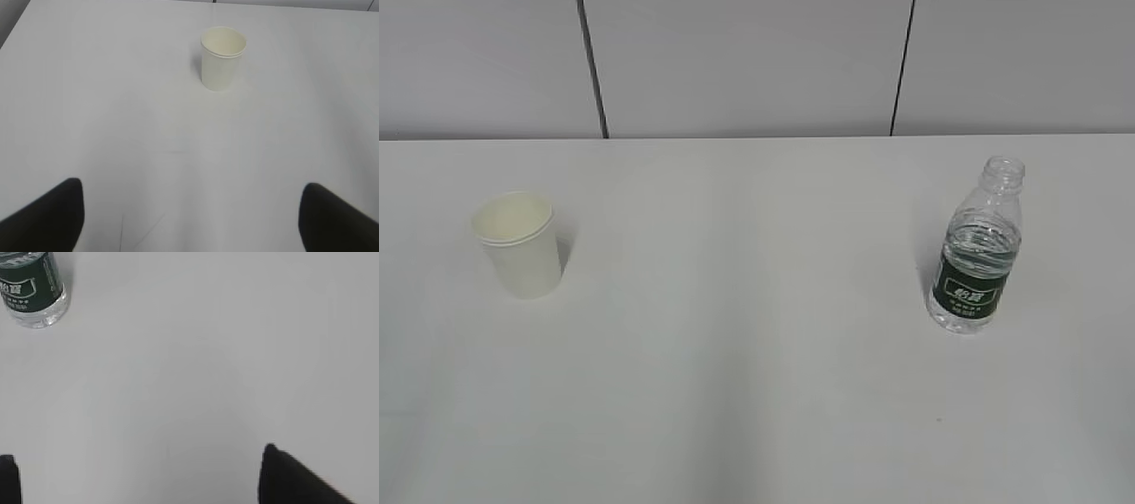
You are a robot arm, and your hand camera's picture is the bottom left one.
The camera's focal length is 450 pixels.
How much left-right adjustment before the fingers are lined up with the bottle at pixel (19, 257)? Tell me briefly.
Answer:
92 millimetres left, approximately.
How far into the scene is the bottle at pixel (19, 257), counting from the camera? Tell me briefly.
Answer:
Approximately 373 millimetres.
